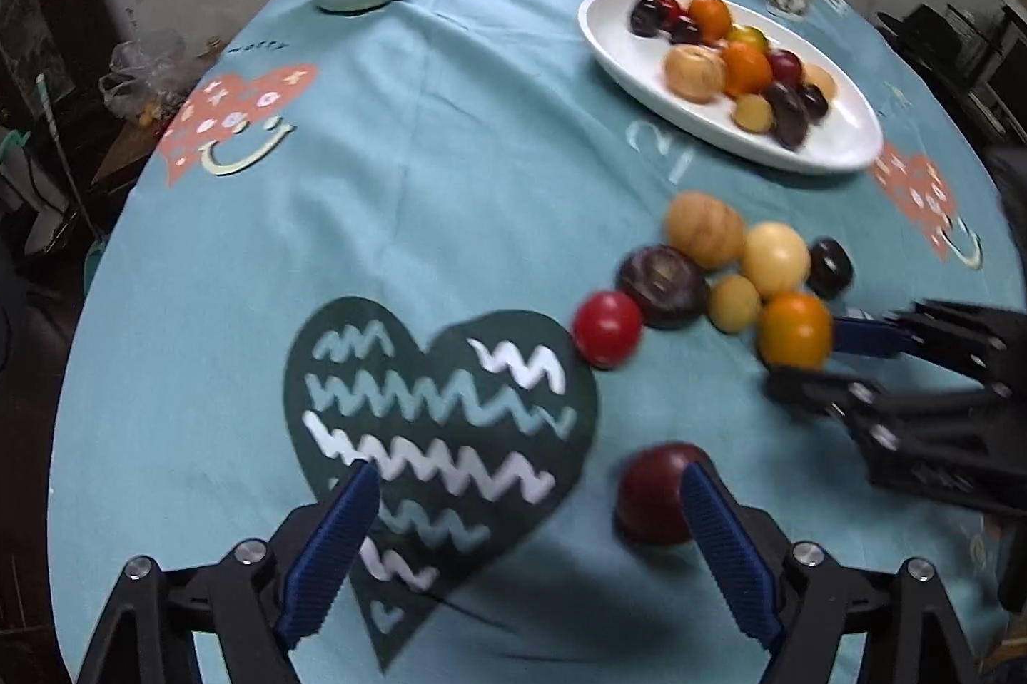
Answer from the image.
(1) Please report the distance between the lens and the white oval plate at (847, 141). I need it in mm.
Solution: Looks like 250 mm.
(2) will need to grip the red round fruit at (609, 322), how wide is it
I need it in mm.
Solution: That'd be about 28 mm.
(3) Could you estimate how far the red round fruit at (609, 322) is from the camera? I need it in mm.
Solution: Depth: 170 mm.
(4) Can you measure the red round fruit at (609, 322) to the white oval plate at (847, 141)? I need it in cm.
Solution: The distance is about 27.8 cm.
